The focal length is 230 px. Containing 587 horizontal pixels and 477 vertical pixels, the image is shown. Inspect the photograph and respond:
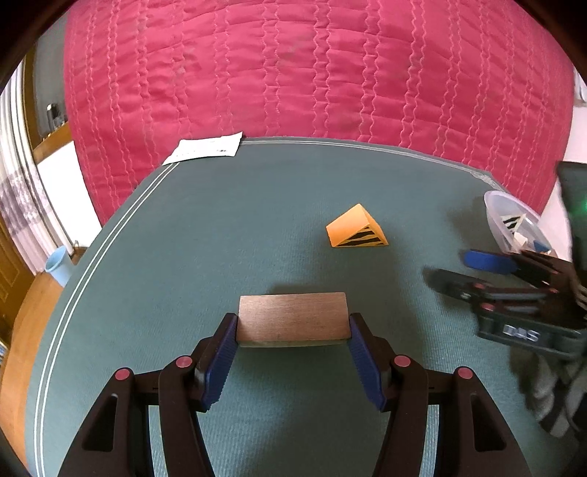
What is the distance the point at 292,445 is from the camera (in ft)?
0.316

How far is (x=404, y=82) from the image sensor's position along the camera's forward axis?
32.5 centimetres

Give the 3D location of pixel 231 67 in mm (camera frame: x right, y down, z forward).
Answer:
(-127, -379, 319)

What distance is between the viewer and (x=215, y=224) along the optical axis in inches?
8.95

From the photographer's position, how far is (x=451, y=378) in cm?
6.3

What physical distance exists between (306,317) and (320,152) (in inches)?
12.91

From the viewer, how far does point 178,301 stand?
0.534 feet

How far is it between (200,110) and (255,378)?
0.497 metres

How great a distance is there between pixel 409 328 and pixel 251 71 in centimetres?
48.8

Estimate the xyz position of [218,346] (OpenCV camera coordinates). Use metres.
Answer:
(-0.032, 0.037, 0.084)

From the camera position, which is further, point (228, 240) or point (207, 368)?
point (228, 240)

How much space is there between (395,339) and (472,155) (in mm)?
573

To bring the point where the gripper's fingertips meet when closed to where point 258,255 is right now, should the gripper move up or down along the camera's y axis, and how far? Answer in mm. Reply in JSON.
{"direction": "up", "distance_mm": 37}

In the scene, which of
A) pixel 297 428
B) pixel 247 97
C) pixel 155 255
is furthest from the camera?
pixel 247 97

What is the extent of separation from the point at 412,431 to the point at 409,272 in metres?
0.165

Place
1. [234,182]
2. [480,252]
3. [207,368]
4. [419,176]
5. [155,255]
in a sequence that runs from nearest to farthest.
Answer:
1. [207,368]
2. [480,252]
3. [155,255]
4. [234,182]
5. [419,176]

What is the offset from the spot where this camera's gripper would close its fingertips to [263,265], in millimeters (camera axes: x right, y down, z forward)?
(-26, -28, 60)

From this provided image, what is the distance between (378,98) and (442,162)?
0.200 metres

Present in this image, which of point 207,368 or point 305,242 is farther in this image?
point 305,242

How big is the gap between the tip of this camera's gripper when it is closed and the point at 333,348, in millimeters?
38

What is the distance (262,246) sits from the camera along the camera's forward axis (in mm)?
206

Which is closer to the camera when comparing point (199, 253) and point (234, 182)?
point (199, 253)

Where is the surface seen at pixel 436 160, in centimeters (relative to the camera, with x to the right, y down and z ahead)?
(31.5, -21.5, 39.6)

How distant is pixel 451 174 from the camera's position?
0.350 metres

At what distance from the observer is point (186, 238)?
21.3 centimetres

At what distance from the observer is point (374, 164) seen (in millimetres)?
340

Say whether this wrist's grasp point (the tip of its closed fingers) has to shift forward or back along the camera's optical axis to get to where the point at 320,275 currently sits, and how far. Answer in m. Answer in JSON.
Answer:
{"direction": "forward", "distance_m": 0.053}
